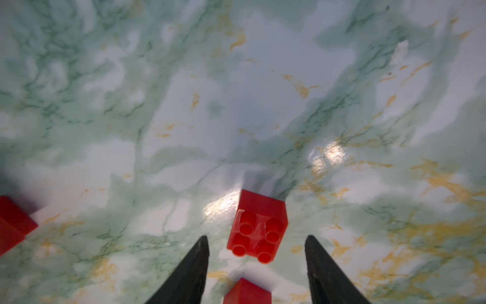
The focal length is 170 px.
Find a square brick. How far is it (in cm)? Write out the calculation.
Position in the image: (259, 226)
Edges: (233, 220), (284, 235)
Span in the image = √((284 − 233)² + (235 − 220)²) = 53 px
Real span ≈ 3.0 cm
Distance from the camera = focal length × real span ÷ span in the image = 170 × 3.0 ÷ 53 = 9.6 cm
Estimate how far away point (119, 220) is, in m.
0.128
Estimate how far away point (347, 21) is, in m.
0.084
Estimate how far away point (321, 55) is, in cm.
8.9
